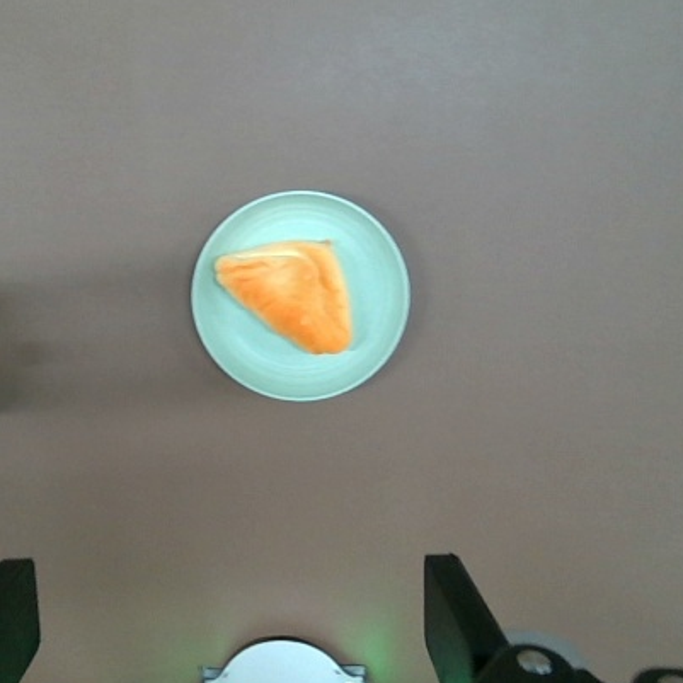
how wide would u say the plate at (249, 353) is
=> ~20.1 cm
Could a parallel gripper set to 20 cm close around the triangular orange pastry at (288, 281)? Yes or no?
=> yes
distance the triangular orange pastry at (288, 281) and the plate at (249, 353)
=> ~9.2 cm
